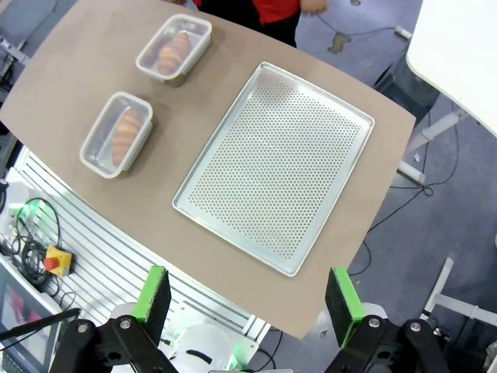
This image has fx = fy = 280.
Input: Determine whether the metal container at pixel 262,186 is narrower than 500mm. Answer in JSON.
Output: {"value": true}
